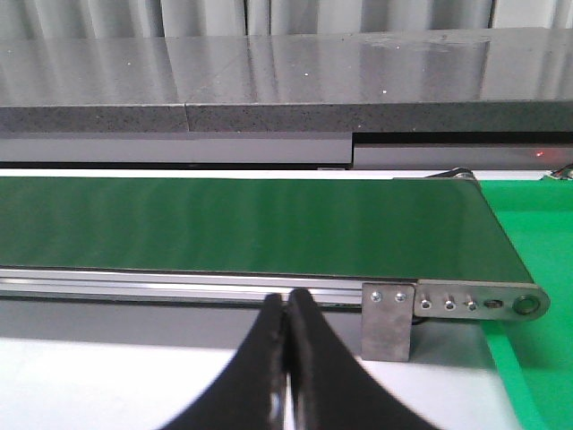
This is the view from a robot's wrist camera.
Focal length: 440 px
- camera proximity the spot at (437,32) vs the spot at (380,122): spot at (380,122)
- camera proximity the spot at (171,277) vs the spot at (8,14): spot at (171,277)
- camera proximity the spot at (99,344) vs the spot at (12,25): spot at (99,344)
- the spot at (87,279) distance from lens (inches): 12.5
